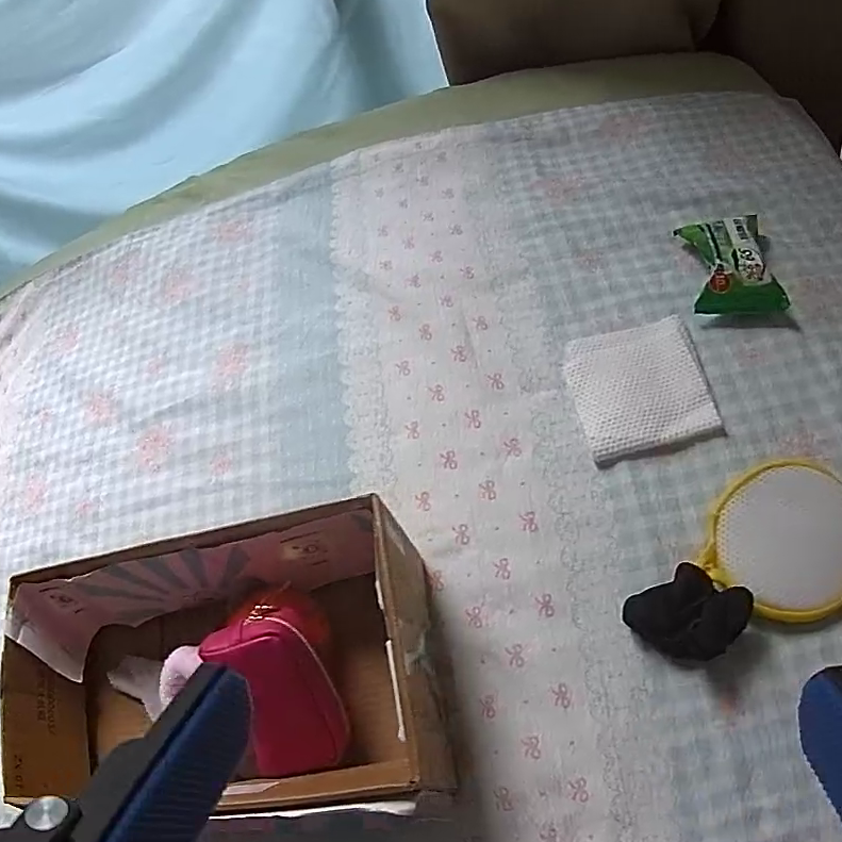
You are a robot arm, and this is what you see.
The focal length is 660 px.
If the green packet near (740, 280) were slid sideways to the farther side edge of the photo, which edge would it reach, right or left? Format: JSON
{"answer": "left"}
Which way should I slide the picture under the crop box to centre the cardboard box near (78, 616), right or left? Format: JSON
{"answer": "right"}
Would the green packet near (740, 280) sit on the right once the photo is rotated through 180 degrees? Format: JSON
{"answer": "no"}
